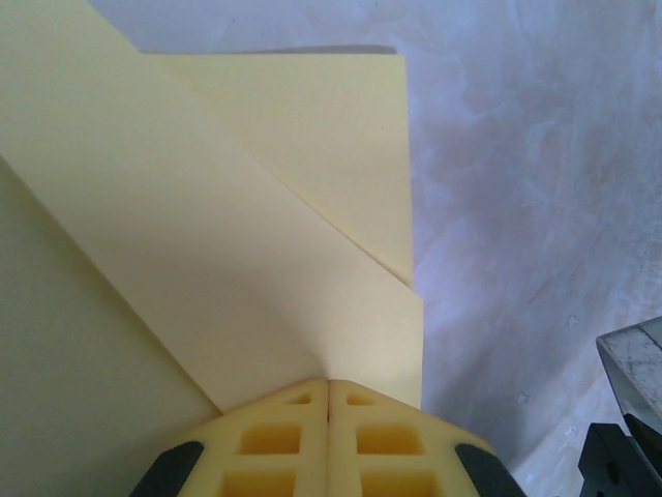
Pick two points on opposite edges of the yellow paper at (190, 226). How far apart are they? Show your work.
True size ~ 3.2 cm
Endpoints: (126, 299), (251, 158)
Size in the image = sqrt((251 - 126)**2 + (299 - 158)**2) = 188 px
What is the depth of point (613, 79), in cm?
17.9
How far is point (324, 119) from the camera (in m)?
0.08
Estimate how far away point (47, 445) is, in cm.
6.0
